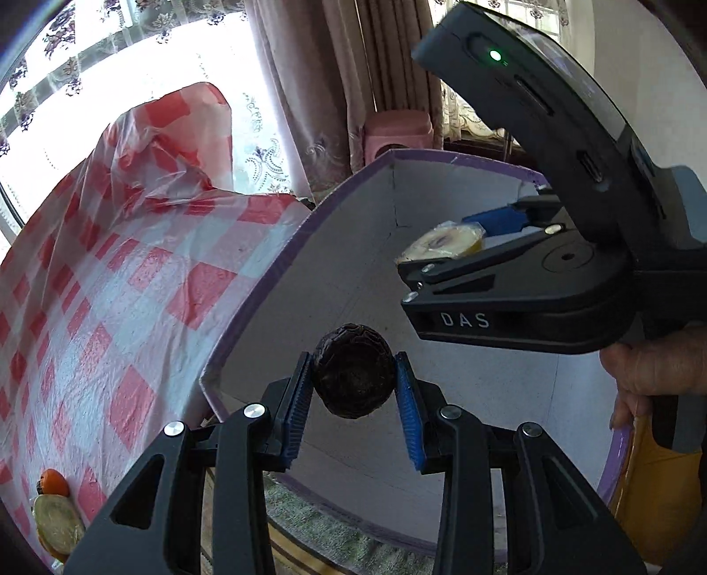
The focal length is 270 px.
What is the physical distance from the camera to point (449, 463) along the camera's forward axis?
0.206 feet

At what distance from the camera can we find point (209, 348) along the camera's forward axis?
6.28 inches

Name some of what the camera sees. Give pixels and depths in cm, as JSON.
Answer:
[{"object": "dark fruit", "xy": [354, 372], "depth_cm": 10.6}]

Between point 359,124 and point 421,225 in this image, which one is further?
point 359,124

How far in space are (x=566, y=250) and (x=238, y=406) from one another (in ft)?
0.63

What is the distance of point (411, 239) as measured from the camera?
340 mm

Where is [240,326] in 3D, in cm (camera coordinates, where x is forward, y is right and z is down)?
(16.8, -7.6, 2.1)

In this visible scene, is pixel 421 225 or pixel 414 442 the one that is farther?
pixel 421 225

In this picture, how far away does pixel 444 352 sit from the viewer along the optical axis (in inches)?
9.67

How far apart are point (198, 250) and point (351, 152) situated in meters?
0.95

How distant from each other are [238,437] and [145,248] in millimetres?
314

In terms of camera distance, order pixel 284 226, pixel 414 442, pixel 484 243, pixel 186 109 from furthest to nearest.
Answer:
1. pixel 186 109
2. pixel 284 226
3. pixel 484 243
4. pixel 414 442

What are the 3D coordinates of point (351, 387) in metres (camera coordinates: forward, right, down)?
(0.105, -0.001, 0.038)

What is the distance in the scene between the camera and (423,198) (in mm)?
310

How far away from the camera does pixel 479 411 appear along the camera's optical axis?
20.5cm

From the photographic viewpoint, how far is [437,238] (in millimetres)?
178

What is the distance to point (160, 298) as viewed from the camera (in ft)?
0.65

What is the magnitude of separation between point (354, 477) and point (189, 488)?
176mm
